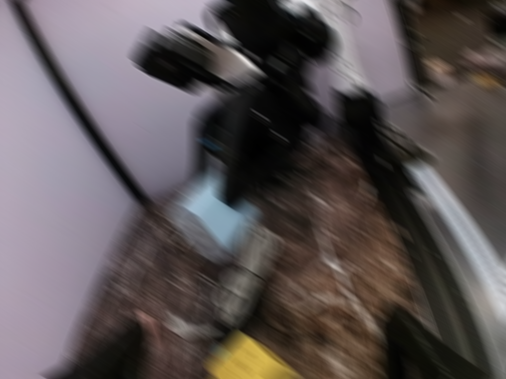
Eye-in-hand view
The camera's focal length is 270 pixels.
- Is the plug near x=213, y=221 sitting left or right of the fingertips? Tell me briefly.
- I'm going with left.
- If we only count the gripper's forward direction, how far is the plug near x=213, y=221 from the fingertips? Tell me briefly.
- Approx. 0.076 metres.
